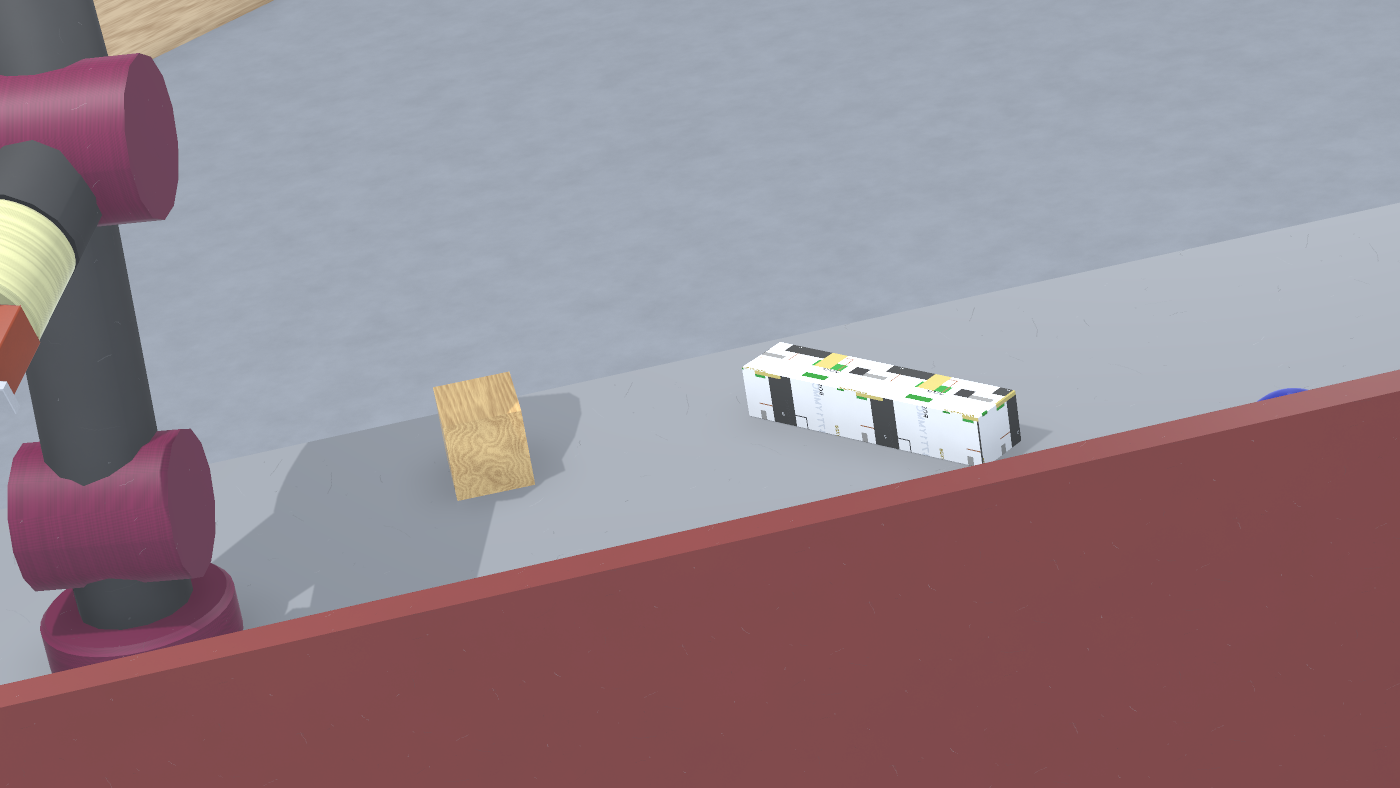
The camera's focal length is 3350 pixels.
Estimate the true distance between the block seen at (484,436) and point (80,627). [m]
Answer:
0.30
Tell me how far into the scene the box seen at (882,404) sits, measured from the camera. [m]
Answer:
2.16
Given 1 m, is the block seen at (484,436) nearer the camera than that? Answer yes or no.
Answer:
No
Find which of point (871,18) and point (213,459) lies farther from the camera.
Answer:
point (871,18)
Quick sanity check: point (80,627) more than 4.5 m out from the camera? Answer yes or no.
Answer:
No
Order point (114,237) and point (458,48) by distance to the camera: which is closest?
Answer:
point (114,237)
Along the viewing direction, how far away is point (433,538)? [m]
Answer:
2.15
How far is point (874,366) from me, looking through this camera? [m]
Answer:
2.20
